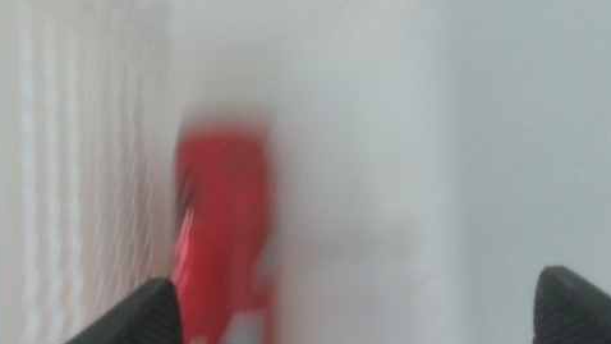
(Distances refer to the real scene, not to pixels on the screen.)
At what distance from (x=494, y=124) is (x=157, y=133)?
0.658 feet

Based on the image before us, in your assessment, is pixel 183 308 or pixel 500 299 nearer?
pixel 183 308

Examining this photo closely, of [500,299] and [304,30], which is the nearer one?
[500,299]

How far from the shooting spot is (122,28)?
334mm

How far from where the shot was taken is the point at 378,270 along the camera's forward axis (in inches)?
12.99

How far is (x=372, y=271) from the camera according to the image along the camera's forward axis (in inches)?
12.98

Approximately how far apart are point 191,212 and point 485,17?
0.22m

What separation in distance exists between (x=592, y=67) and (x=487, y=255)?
0.13 metres

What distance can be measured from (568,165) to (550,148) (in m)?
0.01

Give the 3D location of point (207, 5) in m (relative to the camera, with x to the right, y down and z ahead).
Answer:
(-0.056, -0.096, 0.341)

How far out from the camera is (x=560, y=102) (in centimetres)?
33.7

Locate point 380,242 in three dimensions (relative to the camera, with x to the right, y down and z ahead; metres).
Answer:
(0.043, 0.041, 0.333)

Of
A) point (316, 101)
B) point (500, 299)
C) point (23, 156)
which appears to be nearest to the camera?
point (23, 156)

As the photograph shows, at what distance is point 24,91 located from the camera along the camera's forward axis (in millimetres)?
271

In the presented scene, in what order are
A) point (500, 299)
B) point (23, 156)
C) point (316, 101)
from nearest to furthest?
point (23, 156)
point (500, 299)
point (316, 101)

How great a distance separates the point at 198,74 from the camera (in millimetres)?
359

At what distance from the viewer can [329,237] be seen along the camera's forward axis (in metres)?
0.33

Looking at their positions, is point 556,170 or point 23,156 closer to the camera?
point 23,156

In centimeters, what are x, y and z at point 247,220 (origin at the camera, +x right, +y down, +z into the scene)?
(-2.8, 2.3, 28.1)

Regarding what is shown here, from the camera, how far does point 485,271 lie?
0.33 meters

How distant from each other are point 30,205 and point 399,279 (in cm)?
19.2

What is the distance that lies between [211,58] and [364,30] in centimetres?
9.6

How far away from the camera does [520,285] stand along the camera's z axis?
0.32 m
